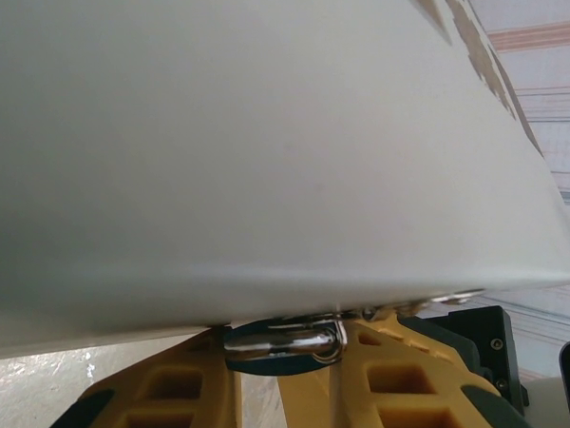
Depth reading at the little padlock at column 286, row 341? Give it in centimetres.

7

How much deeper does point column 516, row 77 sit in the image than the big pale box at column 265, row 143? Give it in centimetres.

50

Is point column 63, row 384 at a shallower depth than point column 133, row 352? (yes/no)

Yes

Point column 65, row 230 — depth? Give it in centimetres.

4

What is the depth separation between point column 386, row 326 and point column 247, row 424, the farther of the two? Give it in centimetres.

17

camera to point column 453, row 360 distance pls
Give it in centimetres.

13

